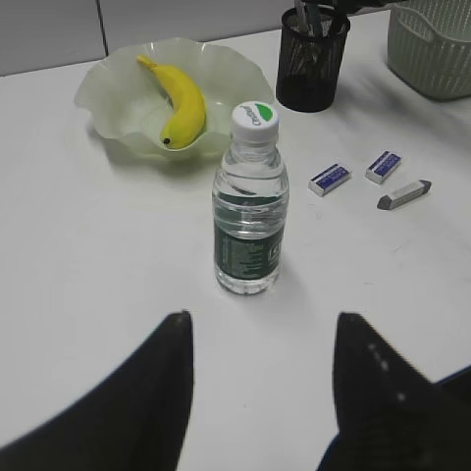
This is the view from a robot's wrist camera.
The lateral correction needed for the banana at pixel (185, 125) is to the left.
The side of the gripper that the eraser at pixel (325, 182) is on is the right.
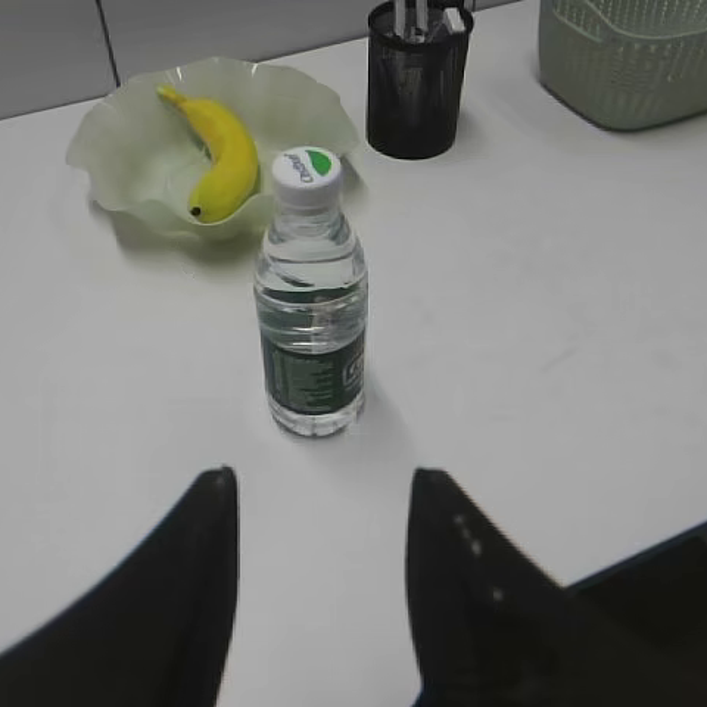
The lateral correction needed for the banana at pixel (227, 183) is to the left.
